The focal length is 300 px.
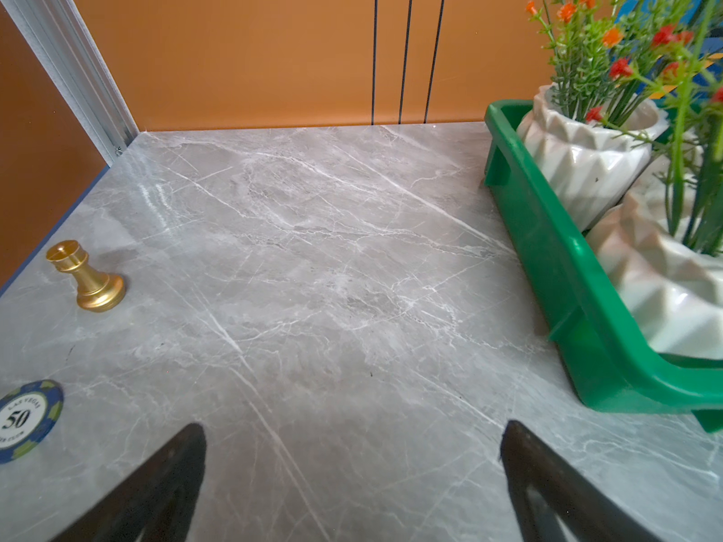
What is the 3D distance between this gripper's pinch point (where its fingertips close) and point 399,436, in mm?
78

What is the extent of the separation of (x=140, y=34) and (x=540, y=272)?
468 mm

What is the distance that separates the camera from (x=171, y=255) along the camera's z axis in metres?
0.243

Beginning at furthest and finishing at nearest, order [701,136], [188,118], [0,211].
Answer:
[188,118] > [0,211] > [701,136]

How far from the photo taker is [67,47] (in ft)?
1.056

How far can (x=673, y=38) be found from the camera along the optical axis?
0.412 feet

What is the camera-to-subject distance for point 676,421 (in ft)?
0.550

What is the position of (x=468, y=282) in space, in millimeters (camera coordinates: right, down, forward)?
(78, 8, 226)

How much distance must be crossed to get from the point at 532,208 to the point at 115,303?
0.958ft

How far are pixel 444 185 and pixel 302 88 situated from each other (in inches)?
8.95

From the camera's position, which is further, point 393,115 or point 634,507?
point 393,115

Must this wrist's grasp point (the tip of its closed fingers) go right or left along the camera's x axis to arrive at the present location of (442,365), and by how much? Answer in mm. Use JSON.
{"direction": "right", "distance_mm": 51}

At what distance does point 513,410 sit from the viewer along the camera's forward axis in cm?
17.1

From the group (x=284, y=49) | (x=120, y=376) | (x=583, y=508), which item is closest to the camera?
(x=583, y=508)

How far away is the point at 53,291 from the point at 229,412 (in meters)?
0.174

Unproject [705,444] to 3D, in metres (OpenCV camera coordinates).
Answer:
(0.177, 0.083, 0.161)

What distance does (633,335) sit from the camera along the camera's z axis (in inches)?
5.08

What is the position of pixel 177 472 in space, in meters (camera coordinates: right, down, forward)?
(-0.048, 0.049, 0.078)

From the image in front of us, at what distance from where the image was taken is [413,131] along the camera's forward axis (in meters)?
0.372

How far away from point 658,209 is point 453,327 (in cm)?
11.6

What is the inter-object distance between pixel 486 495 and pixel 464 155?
0.294 metres

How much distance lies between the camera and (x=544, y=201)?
188mm

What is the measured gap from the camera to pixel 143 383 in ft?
0.589

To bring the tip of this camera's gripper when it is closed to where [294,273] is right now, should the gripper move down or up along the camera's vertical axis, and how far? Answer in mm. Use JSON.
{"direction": "up", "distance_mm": 48}

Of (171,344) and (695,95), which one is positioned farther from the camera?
(171,344)

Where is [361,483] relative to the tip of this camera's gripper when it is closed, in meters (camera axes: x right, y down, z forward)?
(0.002, 0.048, 0.054)

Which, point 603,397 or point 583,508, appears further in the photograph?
point 603,397
